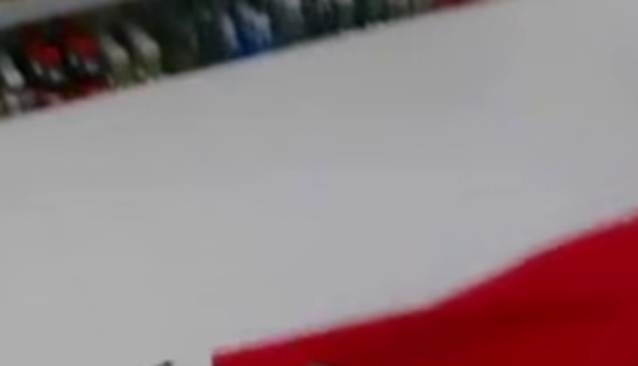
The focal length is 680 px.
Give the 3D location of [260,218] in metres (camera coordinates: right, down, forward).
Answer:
(-0.037, 0.022, 0.419)

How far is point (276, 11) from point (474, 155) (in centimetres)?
117.4

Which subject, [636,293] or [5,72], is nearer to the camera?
[636,293]

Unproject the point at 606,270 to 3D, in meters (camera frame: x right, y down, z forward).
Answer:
(0.132, 0.042, 0.345)

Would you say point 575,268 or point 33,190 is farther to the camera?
point 33,190

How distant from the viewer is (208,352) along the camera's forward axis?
31.8 cm

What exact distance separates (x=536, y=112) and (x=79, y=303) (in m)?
0.359

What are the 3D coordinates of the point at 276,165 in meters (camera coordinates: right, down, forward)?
(-0.031, -0.012, 0.479)

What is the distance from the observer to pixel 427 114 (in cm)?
54.0

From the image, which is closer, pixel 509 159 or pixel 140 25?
pixel 509 159

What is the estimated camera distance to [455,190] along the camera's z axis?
1.458 ft

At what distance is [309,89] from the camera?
591mm

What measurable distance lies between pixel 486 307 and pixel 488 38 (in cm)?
41.6

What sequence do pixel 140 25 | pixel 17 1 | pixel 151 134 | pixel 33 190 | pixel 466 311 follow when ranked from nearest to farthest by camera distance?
pixel 466 311 < pixel 33 190 < pixel 151 134 < pixel 17 1 < pixel 140 25

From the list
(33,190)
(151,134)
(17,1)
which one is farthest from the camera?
(17,1)

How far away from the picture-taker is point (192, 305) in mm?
348

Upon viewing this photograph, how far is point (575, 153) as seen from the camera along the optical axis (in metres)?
0.482

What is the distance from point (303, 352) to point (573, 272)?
0.460ft

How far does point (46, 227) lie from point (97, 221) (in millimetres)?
34

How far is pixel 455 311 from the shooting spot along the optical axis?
310 millimetres

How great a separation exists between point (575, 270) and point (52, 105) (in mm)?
1220

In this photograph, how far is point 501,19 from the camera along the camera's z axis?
72.2cm

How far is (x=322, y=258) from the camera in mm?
384
